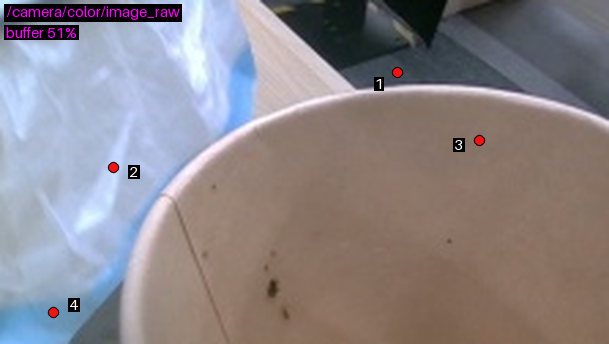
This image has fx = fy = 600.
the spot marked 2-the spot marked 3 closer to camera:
The spot marked 3.
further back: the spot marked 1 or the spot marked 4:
The spot marked 1.
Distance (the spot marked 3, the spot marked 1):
161.6 cm.
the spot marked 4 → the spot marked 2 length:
5.9 cm.
